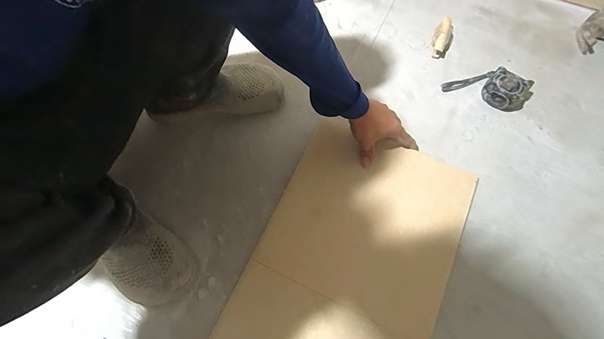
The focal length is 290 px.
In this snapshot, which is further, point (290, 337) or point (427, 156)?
point (427, 156)

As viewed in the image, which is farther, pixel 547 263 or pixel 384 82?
pixel 384 82

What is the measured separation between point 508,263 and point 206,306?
19.53 inches

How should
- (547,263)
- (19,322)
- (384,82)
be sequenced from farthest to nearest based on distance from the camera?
(384,82), (547,263), (19,322)

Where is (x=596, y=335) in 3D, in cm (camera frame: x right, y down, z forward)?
(43.8, 24.7, 42.5)

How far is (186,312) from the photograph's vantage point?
460 millimetres

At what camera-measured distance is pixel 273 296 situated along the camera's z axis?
45.9 centimetres

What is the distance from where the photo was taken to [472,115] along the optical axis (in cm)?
56.3

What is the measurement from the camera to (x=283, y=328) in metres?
0.442

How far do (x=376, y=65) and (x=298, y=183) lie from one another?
310mm

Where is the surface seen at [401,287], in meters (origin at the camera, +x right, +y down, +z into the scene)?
(0.157, 0.187, 0.453)

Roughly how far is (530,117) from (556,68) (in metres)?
0.137

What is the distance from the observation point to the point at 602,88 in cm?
56.7

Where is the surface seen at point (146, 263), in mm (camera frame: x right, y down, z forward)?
(-240, 145, 442)

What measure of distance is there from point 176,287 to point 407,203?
0.399 meters

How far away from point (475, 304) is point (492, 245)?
3.92 inches

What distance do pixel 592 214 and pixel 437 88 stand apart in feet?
1.108

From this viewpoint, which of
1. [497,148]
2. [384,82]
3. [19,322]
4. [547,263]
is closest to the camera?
[19,322]

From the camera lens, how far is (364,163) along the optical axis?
0.514 metres

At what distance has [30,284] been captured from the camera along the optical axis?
0.211 m

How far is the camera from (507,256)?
468 mm

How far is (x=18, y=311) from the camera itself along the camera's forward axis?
0.694 feet
